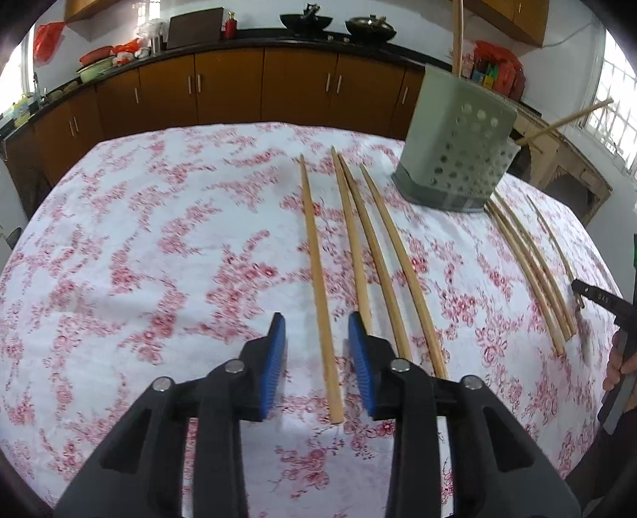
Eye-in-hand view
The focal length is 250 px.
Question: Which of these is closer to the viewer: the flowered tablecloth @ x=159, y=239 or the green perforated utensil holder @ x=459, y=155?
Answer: the flowered tablecloth

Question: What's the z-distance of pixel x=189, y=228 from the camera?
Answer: 18.2 centimetres

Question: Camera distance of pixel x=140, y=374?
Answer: 10.6 centimetres

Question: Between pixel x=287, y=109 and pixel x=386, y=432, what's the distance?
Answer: 142.3 centimetres

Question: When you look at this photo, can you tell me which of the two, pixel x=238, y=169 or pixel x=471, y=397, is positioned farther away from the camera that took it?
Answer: pixel x=238, y=169

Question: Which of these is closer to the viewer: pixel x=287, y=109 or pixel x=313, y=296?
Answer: pixel x=313, y=296

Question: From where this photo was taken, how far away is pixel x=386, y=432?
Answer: 10.9 centimetres

